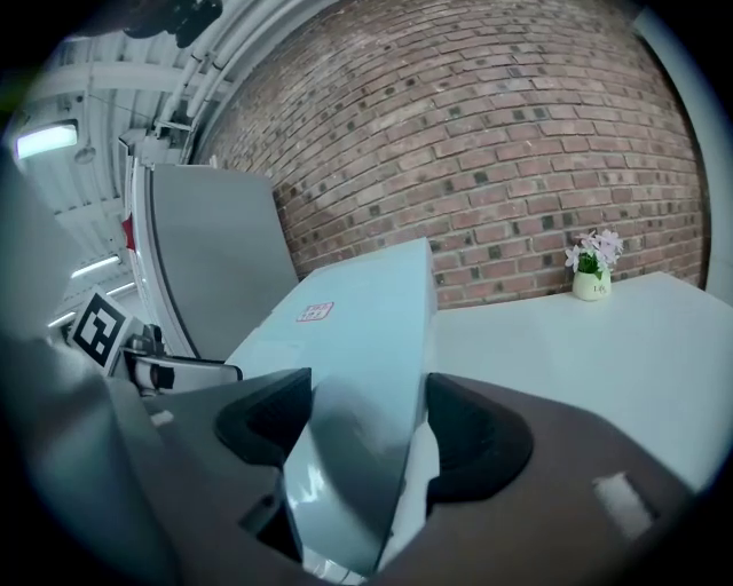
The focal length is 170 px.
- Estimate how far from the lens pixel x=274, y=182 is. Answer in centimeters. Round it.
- around 72 cm
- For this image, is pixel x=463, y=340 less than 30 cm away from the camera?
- no
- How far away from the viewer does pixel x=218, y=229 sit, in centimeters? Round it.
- around 45 cm
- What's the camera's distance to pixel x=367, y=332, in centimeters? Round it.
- around 11 cm
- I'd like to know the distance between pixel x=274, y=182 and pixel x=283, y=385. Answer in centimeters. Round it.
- around 97 cm
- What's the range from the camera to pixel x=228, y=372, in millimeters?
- around 123 mm
